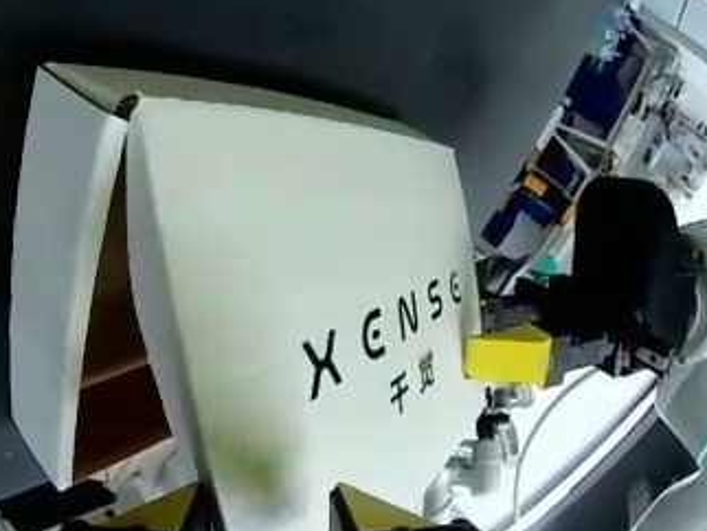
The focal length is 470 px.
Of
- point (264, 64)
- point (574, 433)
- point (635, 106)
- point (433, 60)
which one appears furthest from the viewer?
point (574, 433)

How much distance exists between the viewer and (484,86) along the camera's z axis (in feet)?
1.092

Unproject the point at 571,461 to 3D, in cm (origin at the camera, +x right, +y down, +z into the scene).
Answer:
(251.3, 205.1, 441.3)

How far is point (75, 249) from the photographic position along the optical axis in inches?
3.61

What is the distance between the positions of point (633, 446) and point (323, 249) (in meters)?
5.065

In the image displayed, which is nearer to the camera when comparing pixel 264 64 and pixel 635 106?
pixel 264 64

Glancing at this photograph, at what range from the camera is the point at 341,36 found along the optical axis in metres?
0.177

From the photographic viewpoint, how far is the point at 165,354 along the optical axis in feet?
0.276

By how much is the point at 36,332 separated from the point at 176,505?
0.224ft

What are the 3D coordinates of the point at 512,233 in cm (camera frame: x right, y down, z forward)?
(159.2, -34.0, 444.1)

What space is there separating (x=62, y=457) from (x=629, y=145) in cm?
460.4

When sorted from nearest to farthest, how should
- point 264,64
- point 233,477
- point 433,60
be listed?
1. point 233,477
2. point 264,64
3. point 433,60

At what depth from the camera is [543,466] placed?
177.65 inches

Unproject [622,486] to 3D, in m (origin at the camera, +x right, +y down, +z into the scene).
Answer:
(2.864, 2.088, 3.774)

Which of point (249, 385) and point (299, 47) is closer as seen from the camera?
point (249, 385)

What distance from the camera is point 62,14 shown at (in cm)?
8.6

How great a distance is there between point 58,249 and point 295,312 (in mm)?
60

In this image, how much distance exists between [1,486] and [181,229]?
0.190 m

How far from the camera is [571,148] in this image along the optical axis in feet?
12.940

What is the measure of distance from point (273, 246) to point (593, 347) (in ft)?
0.676

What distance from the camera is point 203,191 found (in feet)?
0.285

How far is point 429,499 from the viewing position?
1352 mm

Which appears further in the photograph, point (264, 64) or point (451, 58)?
point (451, 58)
